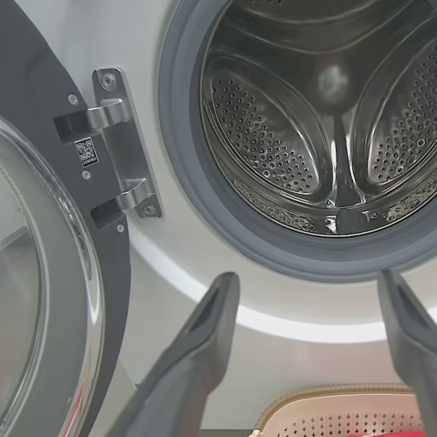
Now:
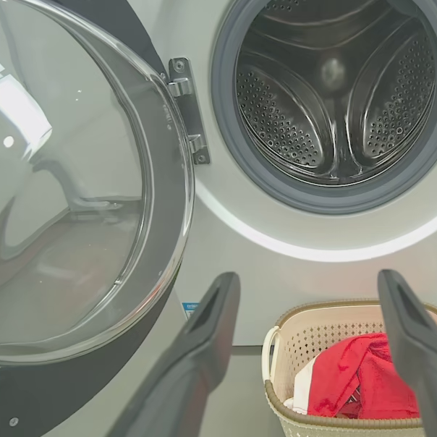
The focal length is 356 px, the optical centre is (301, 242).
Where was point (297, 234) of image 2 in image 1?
[285, 307]
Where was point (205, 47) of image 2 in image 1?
[146, 53]
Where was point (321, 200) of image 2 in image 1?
[318, 265]
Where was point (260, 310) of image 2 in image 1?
[237, 397]
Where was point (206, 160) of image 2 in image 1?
[156, 213]
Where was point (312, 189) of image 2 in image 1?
[306, 247]
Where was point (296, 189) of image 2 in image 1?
[284, 250]
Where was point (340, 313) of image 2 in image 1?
[341, 403]
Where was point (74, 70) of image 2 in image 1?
out of view
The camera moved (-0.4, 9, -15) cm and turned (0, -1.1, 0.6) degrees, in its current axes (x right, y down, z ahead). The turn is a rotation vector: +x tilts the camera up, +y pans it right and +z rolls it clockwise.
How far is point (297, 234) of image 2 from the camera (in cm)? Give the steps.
In image 1: (285, 307)
Lens distortion: small
With the camera's turn undone = (285, 307) rotated by (0, 1.1, -0.6) degrees = (293, 307)
Shift in y = 307 - 234 = 73 px
Pixels from centre = 307 - 242 = 65 px
Depth = (focal length * move down - pixels from centre * move ahead) / shift = (356 * 9 - 65 * (-15)) / 73 = (3204 - (-975)) / 73 = 4179 / 73 = 57.2 cm
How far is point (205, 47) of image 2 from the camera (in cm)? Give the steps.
In image 1: (146, 53)
Lens distortion: small
With the camera's turn undone = (146, 53) rotated by (0, 1.1, -0.6) degrees = (152, 56)
Shift in x = 152 - 205 = -53 px
Pixels from centre = 152 - 301 = -149 px
Depth = (focal length * move right - pixels from centre * move ahead) / shift = (356 * (-0.4) - (-149) * (-15)) / (-53) = (-142.4 - 2235) / (-53) = -2377.4 / (-53) = 44.9 cm
